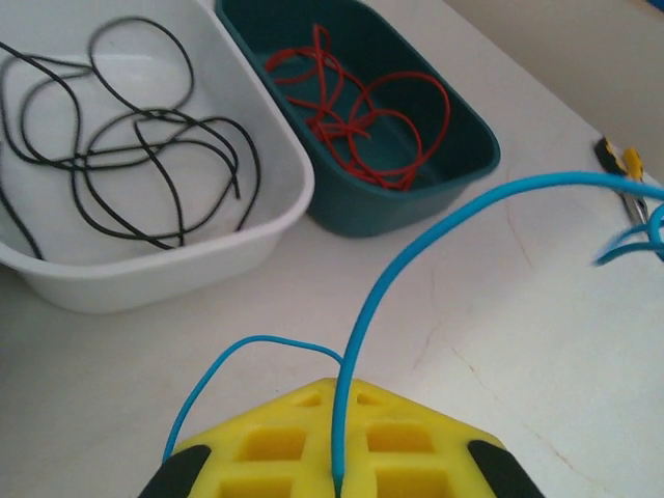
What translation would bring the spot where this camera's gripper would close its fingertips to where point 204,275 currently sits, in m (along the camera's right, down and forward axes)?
(-0.070, -0.020, 0.125)

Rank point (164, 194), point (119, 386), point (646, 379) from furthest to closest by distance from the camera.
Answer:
point (646, 379) → point (164, 194) → point (119, 386)

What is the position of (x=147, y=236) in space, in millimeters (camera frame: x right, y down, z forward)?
(-107, -7, 236)

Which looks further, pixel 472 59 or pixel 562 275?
pixel 472 59

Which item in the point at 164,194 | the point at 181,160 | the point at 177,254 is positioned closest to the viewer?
the point at 177,254

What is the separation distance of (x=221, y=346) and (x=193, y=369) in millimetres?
20

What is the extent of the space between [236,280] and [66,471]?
0.12m

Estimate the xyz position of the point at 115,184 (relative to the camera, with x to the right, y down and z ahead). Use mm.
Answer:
(-140, -42, 262)

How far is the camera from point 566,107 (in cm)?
56.0

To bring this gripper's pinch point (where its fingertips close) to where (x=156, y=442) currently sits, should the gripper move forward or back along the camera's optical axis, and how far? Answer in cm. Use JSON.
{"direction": "forward", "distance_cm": 9.9}

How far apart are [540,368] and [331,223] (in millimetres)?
181

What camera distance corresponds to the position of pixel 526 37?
0.63 metres

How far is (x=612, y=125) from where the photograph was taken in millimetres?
586

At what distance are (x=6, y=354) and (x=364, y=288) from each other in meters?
0.20

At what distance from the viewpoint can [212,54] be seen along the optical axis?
306 millimetres

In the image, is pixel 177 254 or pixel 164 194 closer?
pixel 177 254

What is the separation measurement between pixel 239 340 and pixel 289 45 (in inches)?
11.94

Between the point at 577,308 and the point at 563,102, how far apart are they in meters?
0.42

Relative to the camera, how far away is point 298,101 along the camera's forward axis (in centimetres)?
36.7

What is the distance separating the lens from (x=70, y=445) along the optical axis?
181mm

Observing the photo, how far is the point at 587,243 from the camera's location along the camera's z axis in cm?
39.4

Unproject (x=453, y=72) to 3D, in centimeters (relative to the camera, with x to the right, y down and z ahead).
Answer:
(15.3, -22.2, 51.2)

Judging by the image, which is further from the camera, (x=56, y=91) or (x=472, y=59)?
(x=472, y=59)

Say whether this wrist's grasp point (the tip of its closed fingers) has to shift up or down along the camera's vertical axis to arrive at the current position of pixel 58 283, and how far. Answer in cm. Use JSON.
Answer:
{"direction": "up", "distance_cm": 2.0}

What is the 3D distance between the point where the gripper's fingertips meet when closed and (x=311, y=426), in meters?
0.03

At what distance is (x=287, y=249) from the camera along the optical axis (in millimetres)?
280

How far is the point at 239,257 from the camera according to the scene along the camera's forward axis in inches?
8.63
